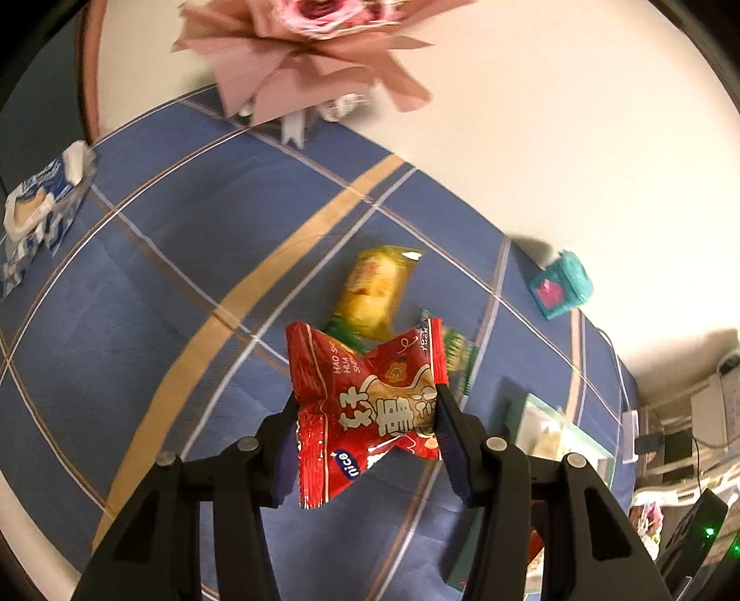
is point (406, 356) behind the crinkled red candy wrapper @ (366, 407) depth-wise
Reply YES or NO.
YES

Tell me the distance from the viewpoint to point (125, 275). Roughly is fine.
around 8 in

How far into the scene is point (293, 435), counting from the camera? Roughly is fine.
around 4 in

how far apart point (359, 270) and the crinkled red candy wrapper @ (366, 407)
Roughly is fine.
around 6 in

Say the depth of point (216, 311). Roughly is fine.
around 9 in

